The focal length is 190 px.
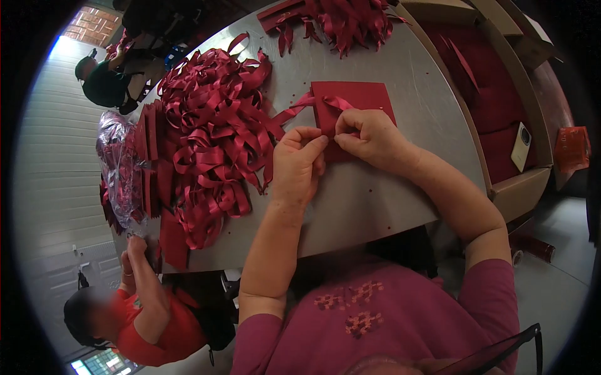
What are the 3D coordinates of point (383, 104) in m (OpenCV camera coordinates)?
(0.132, -0.167, 0.292)

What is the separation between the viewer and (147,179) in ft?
1.336

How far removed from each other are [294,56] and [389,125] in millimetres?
284

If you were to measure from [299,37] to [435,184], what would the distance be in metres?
0.418

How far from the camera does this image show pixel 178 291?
23.04 inches

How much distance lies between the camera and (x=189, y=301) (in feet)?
1.946

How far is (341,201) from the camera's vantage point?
35.6 cm

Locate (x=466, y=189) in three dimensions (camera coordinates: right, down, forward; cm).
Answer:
(22.9, -1.3, 20.7)

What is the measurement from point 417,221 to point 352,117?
0.215 meters

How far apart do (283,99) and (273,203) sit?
0.222 m

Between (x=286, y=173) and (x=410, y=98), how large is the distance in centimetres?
26.9

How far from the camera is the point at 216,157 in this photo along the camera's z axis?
13.35 inches

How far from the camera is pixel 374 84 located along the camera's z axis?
0.287 metres

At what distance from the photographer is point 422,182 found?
8.91 inches

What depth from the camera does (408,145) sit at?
21.9cm

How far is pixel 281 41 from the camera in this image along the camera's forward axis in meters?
0.328

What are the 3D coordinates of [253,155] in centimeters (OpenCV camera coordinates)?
(-10.7, -8.4, 36.0)
